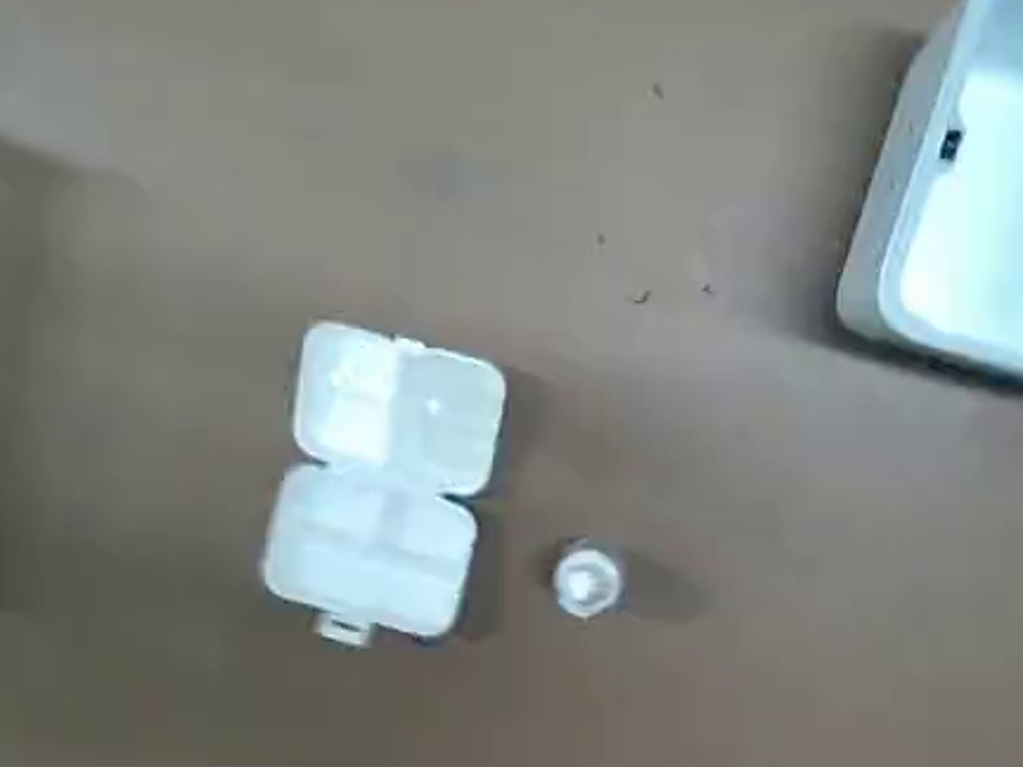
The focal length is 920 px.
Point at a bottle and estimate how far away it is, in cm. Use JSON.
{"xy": [586, 576], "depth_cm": 46.2}
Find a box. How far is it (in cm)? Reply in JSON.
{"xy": [387, 486], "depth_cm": 50.0}
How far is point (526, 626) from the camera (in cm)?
52.1
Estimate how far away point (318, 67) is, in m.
0.48
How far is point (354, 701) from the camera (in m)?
0.54
